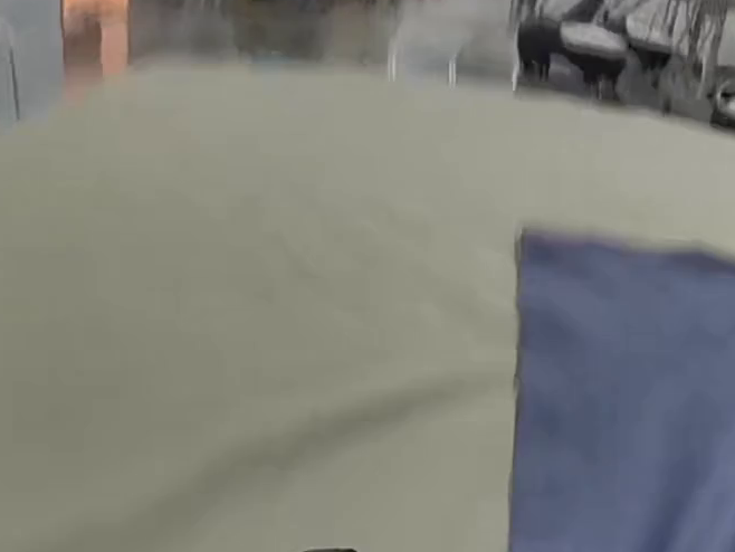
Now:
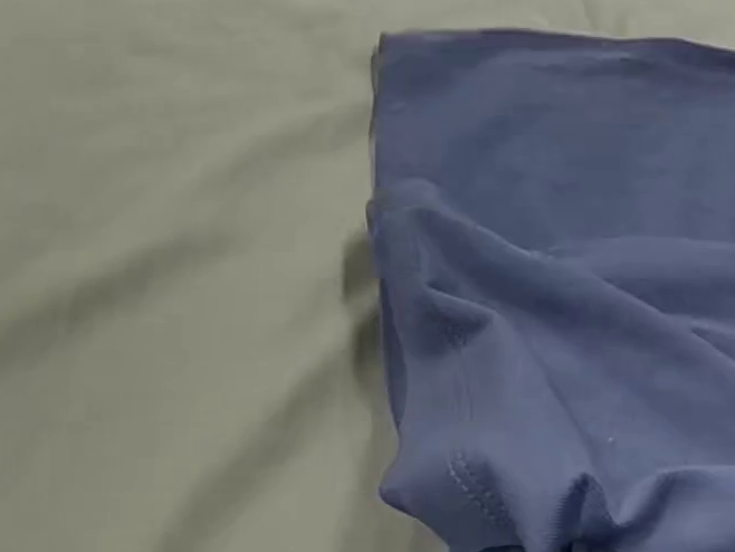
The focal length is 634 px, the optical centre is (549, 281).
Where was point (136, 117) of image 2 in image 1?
[295, 359]
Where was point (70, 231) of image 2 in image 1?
[244, 445]
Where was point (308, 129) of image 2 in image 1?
[437, 398]
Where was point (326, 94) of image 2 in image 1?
[450, 370]
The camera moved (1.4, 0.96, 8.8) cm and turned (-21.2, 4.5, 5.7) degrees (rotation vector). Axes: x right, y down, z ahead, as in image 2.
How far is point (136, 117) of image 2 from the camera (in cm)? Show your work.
Same point in image 1: (295, 359)
Lens distortion: too large to triangulate
Depth: about 25.3 cm
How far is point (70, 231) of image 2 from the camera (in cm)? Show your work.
Same point in image 1: (244, 445)
Lens distortion: too large to triangulate
Depth: about 20.3 cm
